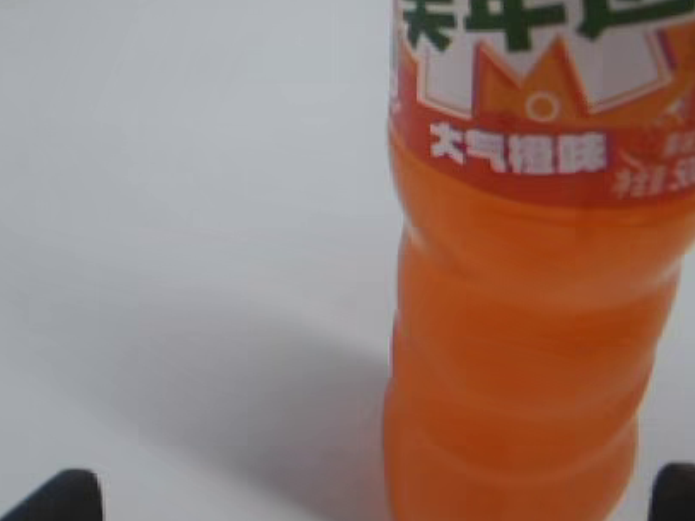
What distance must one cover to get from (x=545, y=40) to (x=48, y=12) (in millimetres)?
337

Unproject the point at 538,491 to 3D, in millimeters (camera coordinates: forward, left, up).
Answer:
(163, -37, -45)

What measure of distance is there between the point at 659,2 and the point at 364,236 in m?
0.166

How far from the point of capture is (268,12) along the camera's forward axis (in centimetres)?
39.0

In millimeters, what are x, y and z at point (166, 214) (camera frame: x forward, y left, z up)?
(279, 60, 15)

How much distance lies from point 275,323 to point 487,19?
14.1 cm

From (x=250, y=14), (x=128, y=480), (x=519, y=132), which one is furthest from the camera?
(x=250, y=14)

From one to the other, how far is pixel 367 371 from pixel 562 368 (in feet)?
0.279

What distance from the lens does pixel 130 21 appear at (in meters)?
0.385

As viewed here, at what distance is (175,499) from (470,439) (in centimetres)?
7.5

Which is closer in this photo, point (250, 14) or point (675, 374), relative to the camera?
point (675, 374)

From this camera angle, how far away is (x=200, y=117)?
1.066ft

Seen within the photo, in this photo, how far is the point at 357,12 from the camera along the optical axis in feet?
1.275

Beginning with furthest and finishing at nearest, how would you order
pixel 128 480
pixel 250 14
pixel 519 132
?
pixel 250 14 → pixel 128 480 → pixel 519 132

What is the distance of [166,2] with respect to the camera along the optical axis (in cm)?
39.9

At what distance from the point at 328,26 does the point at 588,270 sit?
275 millimetres

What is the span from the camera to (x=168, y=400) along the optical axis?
21.6cm

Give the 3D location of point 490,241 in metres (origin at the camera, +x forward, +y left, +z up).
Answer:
(0.130, -0.022, 0.003)

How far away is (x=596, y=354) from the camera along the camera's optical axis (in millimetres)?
144

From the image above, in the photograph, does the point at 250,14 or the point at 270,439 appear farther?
the point at 250,14

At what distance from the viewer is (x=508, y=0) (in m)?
0.109

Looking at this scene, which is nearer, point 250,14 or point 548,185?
point 548,185

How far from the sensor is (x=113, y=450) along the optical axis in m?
0.204
